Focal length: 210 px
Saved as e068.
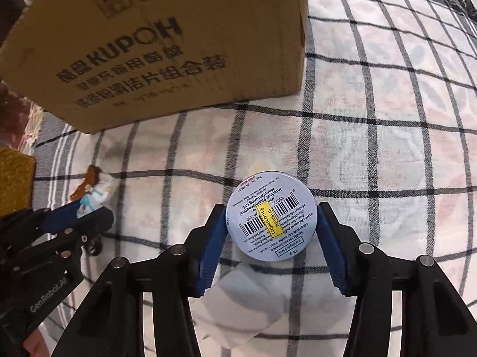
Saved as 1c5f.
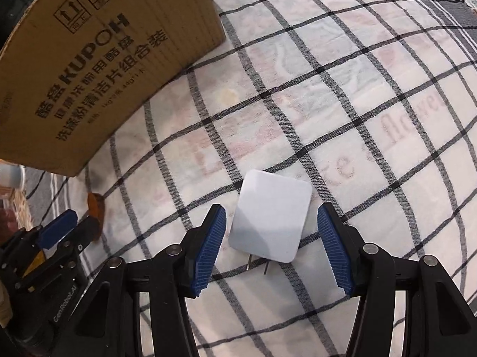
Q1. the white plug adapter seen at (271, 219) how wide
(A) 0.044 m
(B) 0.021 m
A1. (A) 0.044 m

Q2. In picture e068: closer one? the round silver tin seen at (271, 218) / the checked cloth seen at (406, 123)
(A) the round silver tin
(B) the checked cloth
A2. (A) the round silver tin

